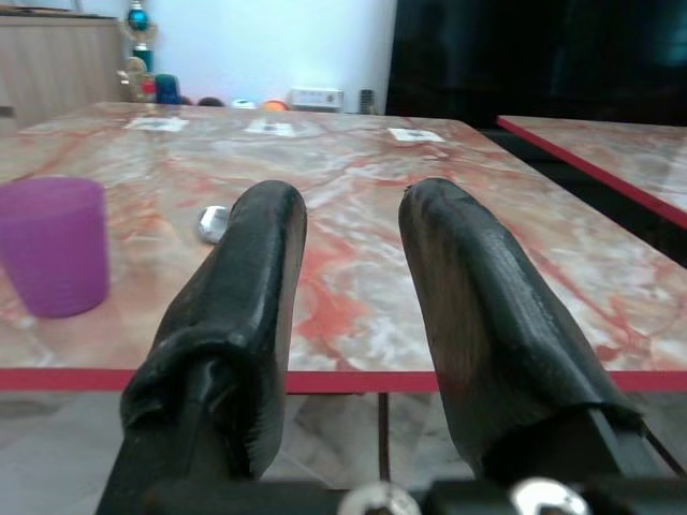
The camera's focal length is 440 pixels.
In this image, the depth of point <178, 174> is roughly 58.8 centimetres.
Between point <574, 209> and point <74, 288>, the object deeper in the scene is point <574, 209>.
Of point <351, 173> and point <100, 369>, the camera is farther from point <351, 173>.
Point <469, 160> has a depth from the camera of 75.0 centimetres.
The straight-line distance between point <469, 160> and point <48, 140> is 70.3 centimetres.
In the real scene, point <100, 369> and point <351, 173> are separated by 44.7 centimetres, point to point.
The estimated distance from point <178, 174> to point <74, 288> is 32.1 centimetres.
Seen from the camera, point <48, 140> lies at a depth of 70.1 centimetres.
